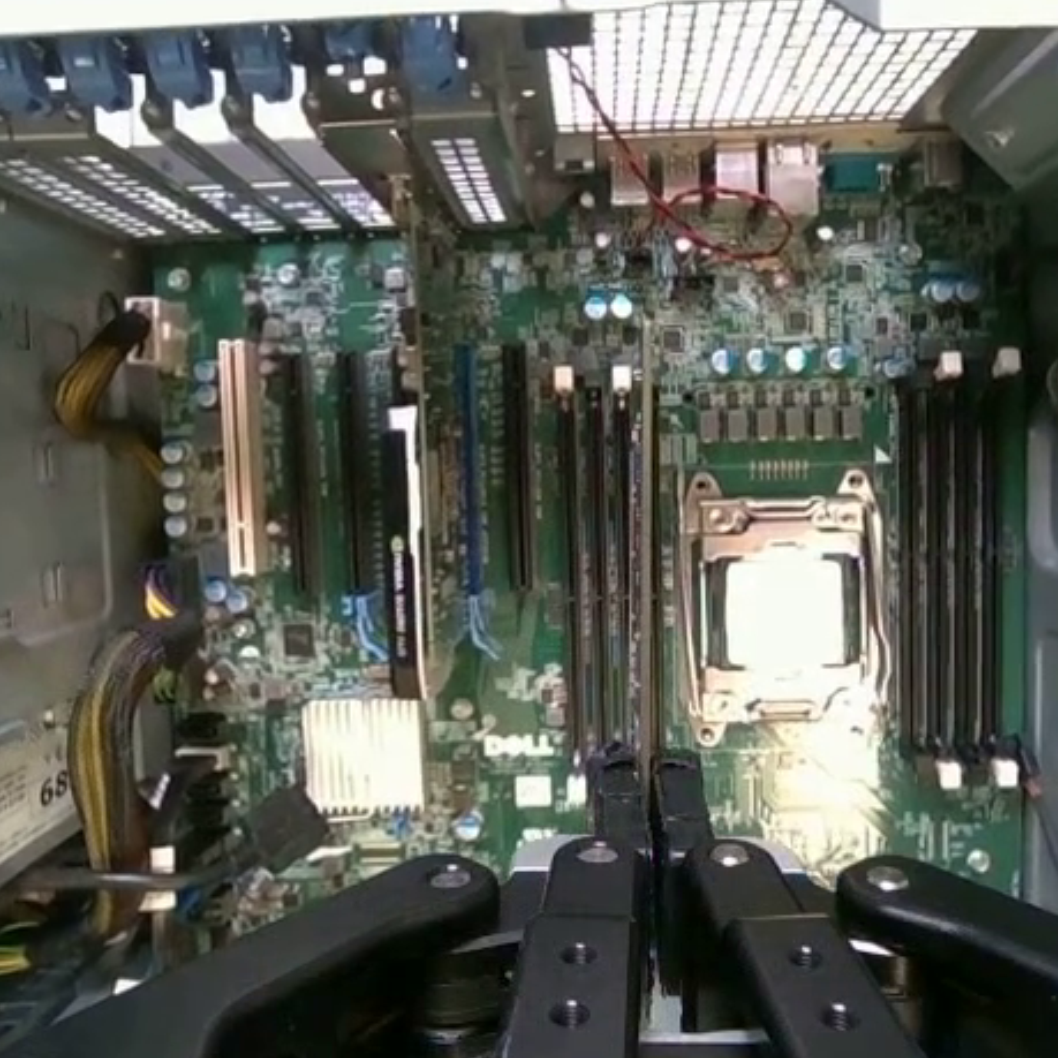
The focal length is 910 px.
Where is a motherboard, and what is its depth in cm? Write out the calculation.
Location: (522, 503)
Endpoints: (166, 559), (1022, 520)
Apparent size = √((1022 − 166)² + (559 − 520)²) = 857 px
True size ≈ 32.0 cm
Distance from the camera = focal length × true size / apparent size = 910 × 32.0 / 857 = 34.0 cm
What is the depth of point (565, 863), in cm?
10.9
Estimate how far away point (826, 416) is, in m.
0.331
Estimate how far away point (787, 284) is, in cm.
33.2
